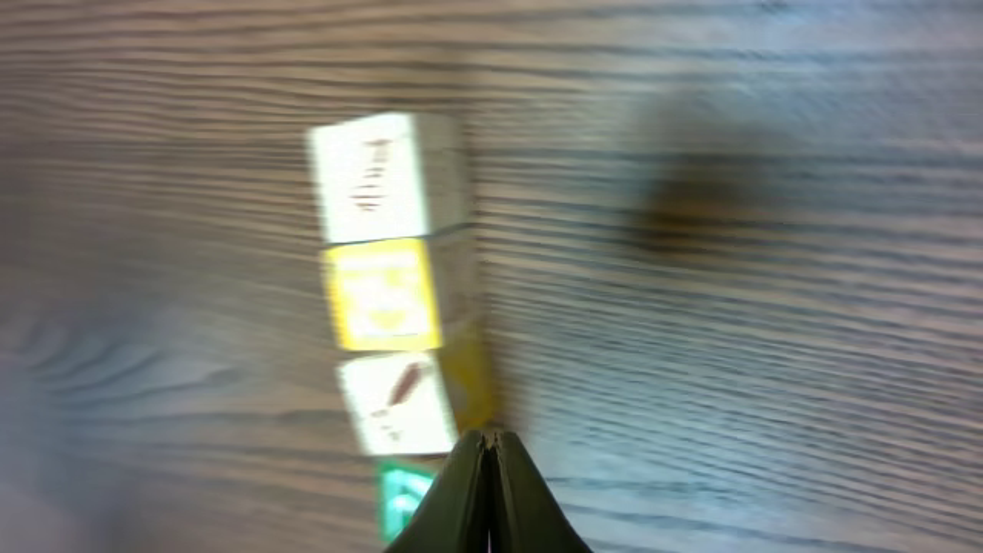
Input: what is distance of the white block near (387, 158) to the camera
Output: Estimated at 12.2 centimeters.
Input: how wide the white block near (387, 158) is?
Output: Looks like 4.1 centimeters.
